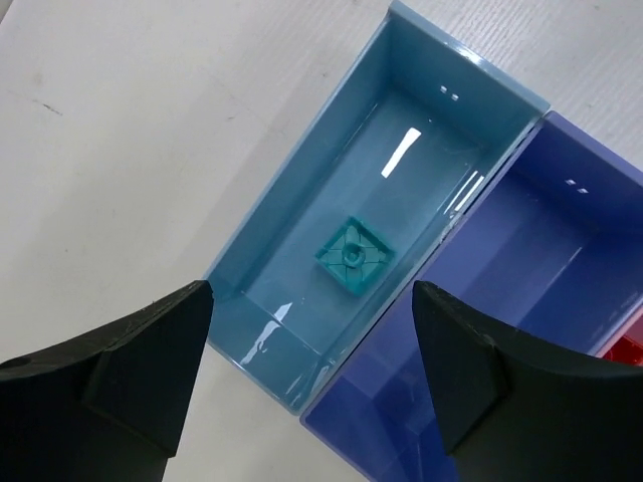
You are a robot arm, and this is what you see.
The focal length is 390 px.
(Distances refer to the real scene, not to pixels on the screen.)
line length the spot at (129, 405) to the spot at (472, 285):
18.8cm
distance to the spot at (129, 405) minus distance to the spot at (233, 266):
-11.4cm
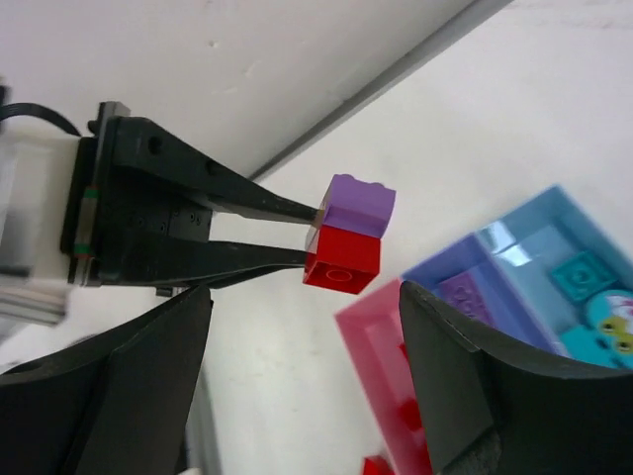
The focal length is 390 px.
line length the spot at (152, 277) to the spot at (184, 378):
6.2cm
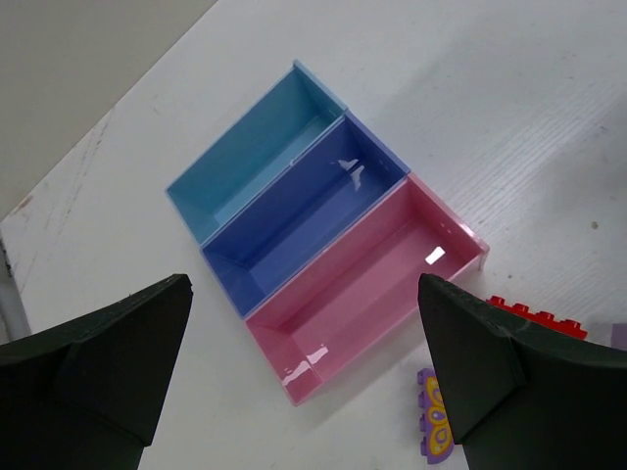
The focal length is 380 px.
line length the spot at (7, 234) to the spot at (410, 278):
56.0cm
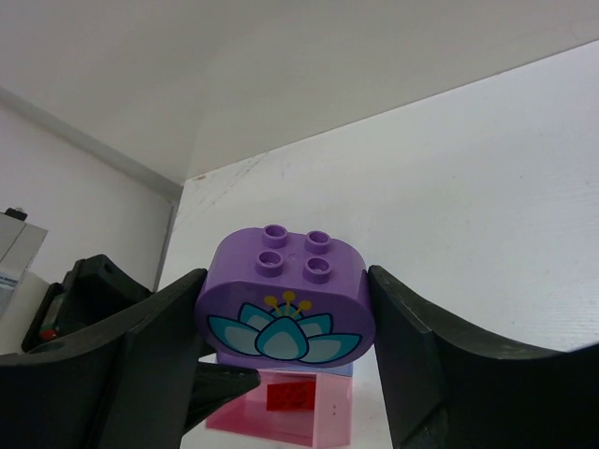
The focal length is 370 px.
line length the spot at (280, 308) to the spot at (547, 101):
47.0cm
